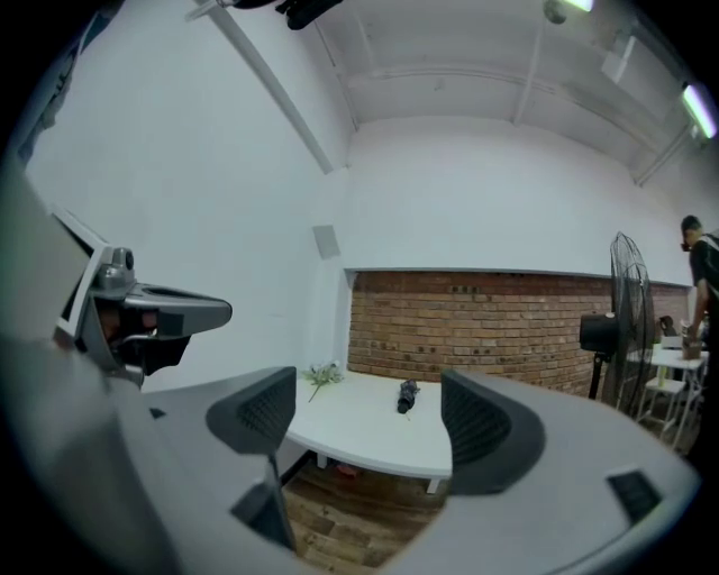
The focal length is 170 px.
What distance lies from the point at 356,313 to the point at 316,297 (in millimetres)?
327

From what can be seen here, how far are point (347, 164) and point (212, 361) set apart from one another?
169.1cm

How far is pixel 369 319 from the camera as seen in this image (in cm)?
120.0

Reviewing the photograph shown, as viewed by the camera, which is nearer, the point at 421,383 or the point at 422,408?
the point at 422,408

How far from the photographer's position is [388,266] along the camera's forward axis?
1079mm

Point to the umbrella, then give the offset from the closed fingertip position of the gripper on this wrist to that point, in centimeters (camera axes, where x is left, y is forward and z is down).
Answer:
(406, 396), offset (-16.3, 45.8, 36.4)

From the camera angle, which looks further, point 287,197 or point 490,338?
point 490,338

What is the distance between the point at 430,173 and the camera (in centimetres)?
111.6

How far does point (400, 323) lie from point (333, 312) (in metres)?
0.463

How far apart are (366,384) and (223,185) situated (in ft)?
3.499

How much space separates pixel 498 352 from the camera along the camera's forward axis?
911 mm

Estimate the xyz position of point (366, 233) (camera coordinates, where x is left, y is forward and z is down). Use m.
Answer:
(-0.015, 1.162, -0.379)

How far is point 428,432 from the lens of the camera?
15.90 inches

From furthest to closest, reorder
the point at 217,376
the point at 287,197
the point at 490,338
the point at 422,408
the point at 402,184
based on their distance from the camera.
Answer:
the point at 402,184 > the point at 490,338 > the point at 287,197 > the point at 422,408 > the point at 217,376

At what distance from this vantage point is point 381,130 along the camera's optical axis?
1.345m

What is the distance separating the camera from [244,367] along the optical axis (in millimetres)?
564

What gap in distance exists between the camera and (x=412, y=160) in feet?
3.872

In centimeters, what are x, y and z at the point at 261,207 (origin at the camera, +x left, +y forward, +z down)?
(46.4, 64.9, -35.7)

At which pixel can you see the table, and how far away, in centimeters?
(382, 437), 39.4 centimeters
